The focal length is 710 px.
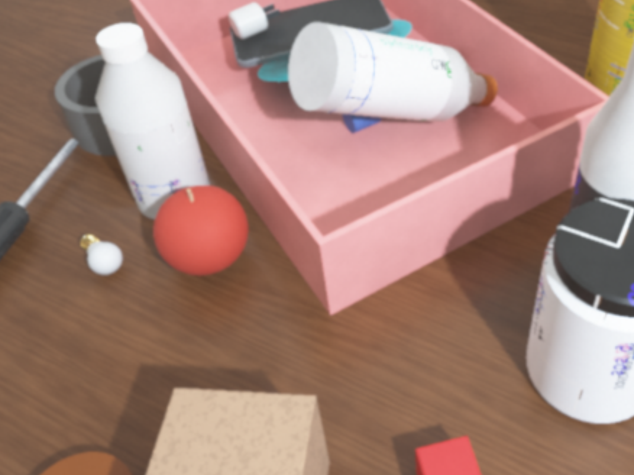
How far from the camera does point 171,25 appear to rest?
0.724 metres

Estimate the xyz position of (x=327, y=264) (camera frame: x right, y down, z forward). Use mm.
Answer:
(8, 17, 470)

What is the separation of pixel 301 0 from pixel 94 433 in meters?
0.503

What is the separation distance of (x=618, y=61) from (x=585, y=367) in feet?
0.876

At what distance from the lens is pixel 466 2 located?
0.633 meters

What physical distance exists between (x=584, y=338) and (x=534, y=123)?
295 millimetres

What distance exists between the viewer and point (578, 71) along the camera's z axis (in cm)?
66.9

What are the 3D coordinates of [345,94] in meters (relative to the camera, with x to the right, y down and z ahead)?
(0.021, -0.105, 0.516)

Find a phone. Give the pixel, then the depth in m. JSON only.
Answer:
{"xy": [293, 20], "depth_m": 0.703}

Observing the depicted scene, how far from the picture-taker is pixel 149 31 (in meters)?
0.670

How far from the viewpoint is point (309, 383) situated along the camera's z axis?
1.558 ft

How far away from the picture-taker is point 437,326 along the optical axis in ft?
1.613

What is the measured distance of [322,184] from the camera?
0.594 meters

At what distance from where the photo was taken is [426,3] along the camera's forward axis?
0.694 metres

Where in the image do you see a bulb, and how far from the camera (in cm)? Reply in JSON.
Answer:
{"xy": [102, 255], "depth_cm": 54.1}
